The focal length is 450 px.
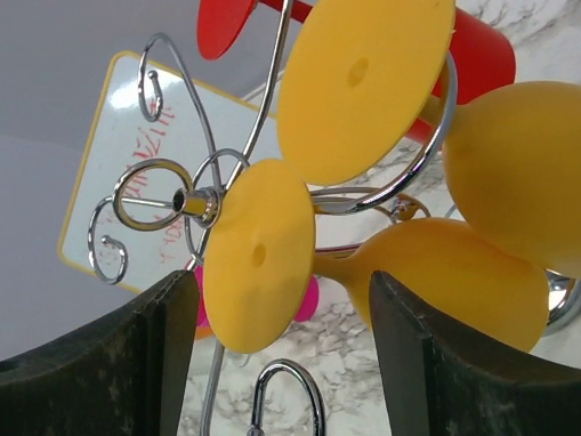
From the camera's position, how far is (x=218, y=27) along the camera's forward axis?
206 mm

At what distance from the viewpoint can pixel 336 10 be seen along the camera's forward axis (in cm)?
14.4

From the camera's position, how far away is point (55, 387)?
6.2cm

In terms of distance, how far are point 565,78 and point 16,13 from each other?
2.108 feet

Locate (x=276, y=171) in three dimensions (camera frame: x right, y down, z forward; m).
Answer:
(-0.005, -0.018, 0.171)

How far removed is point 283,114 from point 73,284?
918mm

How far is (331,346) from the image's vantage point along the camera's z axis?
22.52 inches

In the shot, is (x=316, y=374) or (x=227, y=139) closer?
(x=316, y=374)

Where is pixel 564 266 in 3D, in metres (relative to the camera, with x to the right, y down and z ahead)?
(0.121, 0.021, 0.194)

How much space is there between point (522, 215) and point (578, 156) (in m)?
0.030

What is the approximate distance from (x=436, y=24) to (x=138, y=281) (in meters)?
0.695

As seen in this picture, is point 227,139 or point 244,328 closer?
point 244,328

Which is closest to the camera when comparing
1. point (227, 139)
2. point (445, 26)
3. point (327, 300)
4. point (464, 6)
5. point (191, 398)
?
point (445, 26)

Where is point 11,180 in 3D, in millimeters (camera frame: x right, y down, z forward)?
(-565, -75, 910)

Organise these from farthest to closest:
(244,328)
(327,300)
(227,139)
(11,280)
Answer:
(11,280) > (227,139) > (327,300) > (244,328)

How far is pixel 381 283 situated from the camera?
0.124 meters

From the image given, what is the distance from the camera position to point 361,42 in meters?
0.130

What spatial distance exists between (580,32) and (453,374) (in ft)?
1.484

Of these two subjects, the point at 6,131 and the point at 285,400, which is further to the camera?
the point at 6,131

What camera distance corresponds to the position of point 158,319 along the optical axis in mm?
104

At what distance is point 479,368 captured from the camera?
6.7 cm

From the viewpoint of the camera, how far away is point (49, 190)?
952 millimetres

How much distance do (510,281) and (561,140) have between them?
6.6 centimetres
